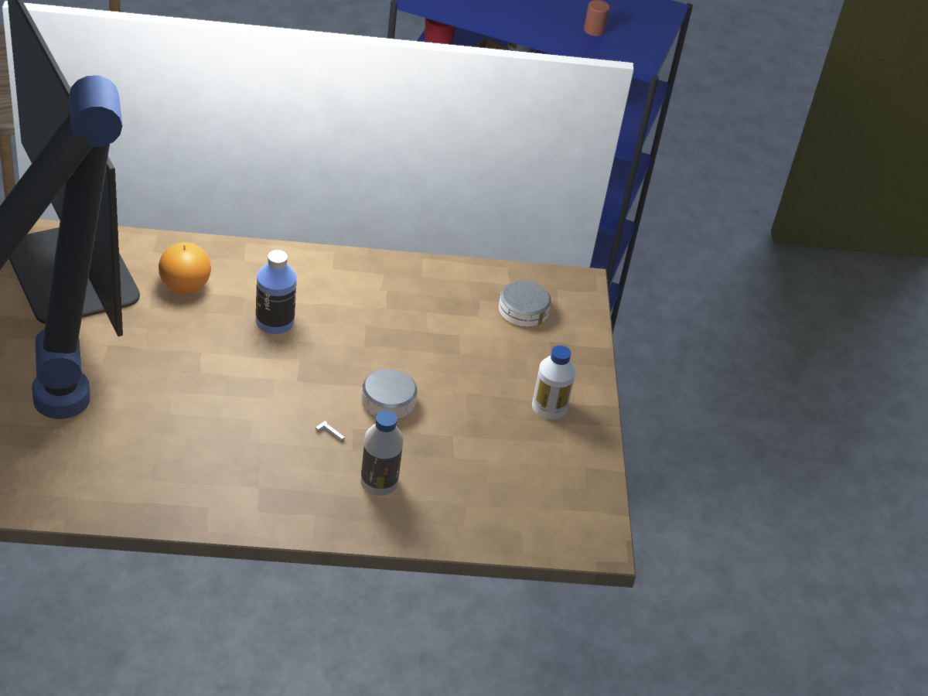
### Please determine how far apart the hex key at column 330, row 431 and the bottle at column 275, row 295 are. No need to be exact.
25 cm

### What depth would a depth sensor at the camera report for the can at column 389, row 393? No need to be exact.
243 cm

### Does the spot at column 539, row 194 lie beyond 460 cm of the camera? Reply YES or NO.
NO

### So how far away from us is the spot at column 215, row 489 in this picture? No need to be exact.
230 cm

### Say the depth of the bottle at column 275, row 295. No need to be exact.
249 cm

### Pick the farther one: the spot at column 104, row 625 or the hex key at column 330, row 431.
The spot at column 104, row 625

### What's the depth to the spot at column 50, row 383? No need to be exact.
232 cm

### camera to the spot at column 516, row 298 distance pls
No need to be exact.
263 cm

